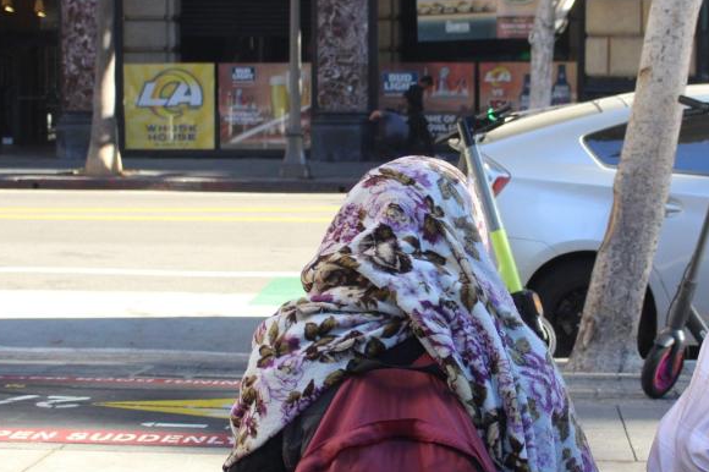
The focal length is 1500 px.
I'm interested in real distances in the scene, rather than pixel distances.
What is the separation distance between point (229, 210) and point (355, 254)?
15.8 metres

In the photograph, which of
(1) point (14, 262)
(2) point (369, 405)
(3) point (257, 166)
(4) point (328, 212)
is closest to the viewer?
(2) point (369, 405)

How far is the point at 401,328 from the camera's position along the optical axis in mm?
2690

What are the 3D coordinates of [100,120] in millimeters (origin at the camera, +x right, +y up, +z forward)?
(-4071, 1857, 24273)

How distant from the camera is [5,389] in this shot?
317 inches

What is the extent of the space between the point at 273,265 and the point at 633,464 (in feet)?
24.0

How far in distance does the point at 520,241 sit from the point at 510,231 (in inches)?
3.2

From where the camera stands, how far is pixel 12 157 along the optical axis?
2950 centimetres

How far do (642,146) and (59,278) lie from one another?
6.24 m

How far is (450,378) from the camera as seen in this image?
265 cm

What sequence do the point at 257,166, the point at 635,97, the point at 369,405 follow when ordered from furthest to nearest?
1. the point at 257,166
2. the point at 635,97
3. the point at 369,405

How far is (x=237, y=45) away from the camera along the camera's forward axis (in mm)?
31096

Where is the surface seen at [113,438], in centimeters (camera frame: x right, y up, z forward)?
(-110, -92, 690)

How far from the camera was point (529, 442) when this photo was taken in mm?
2812

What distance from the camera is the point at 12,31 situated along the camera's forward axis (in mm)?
32426

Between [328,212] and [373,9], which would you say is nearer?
[328,212]

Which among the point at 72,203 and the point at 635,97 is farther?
the point at 72,203

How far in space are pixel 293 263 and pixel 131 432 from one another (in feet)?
21.5

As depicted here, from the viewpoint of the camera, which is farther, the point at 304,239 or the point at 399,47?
the point at 399,47

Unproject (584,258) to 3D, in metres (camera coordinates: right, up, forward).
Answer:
(1.36, -0.13, 8.80)

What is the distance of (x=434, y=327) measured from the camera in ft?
8.73

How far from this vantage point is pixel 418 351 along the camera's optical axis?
269 cm

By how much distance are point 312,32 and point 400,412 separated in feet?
84.8
